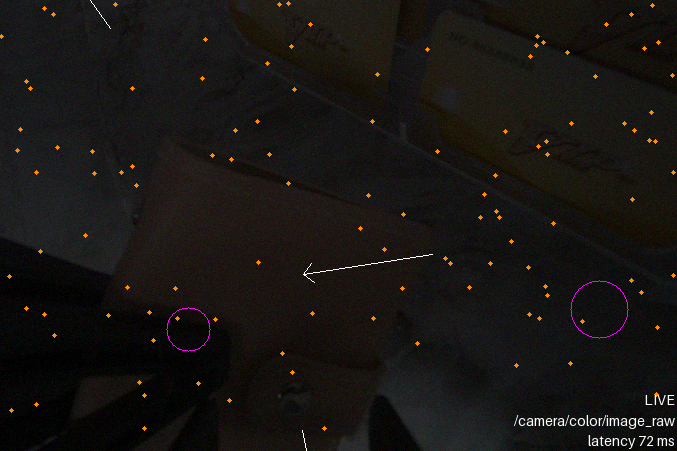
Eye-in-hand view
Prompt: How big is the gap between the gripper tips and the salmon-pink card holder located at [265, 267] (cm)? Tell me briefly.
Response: Estimated at 3.7 cm.

